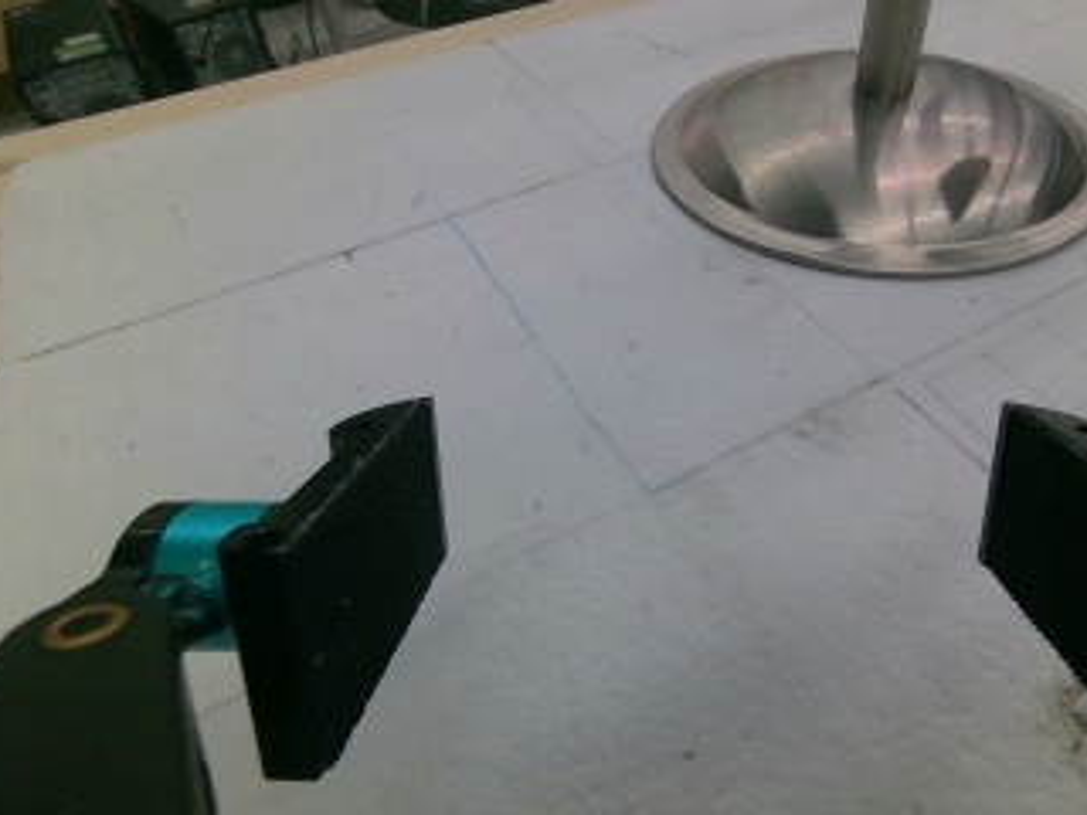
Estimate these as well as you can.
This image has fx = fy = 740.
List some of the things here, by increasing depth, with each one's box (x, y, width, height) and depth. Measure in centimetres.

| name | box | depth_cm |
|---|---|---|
| black computer tower | [3, 0, 170, 126] | 116.1 |
| black computer tower | [126, 0, 149, 88] | 134.2 |

